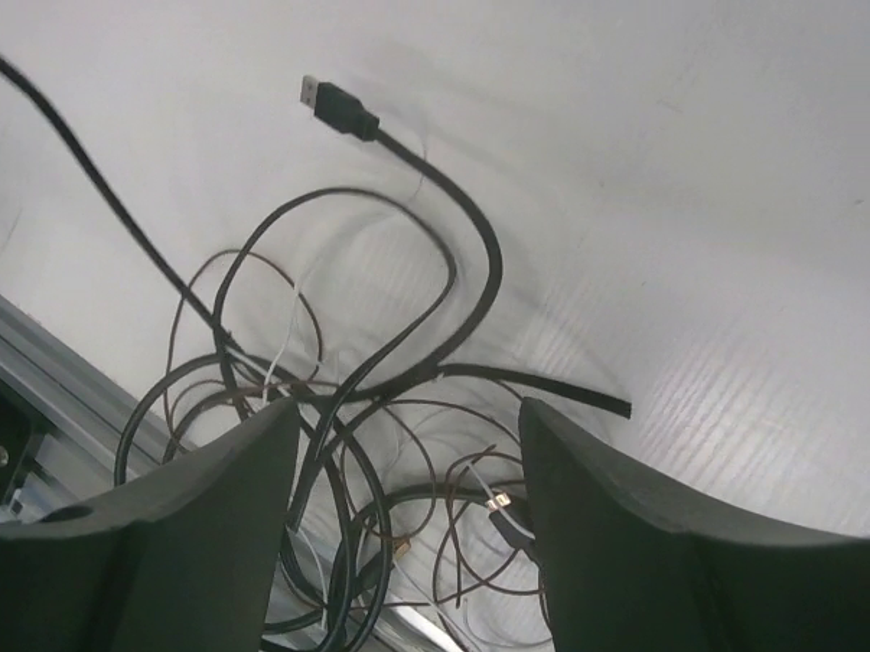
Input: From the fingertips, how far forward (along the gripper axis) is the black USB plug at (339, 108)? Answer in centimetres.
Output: Along where the gripper points, the separation between its tips and the black USB plug at (339, 108) is 20.9 cm.
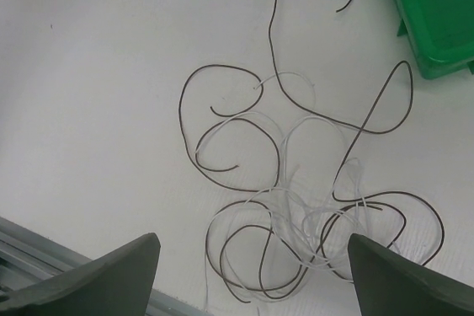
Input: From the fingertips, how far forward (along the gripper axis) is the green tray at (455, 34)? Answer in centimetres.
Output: Along where the gripper points, the separation between its tips and the green tray at (455, 34) is 23.4 cm.
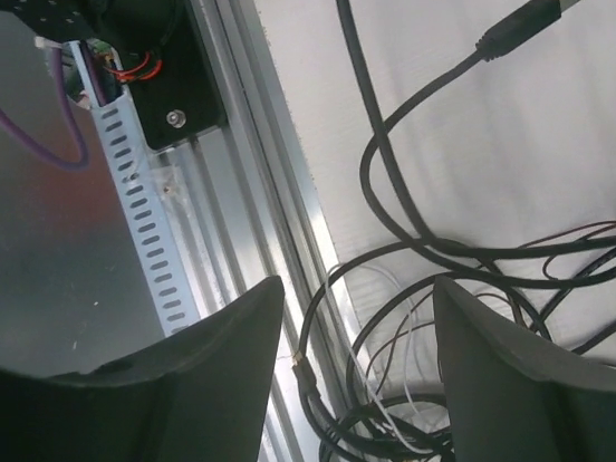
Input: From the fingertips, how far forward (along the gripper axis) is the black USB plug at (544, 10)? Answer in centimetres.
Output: Along where the gripper points, the separation between its tips and the black USB plug at (544, 10) is 13.9 cm.
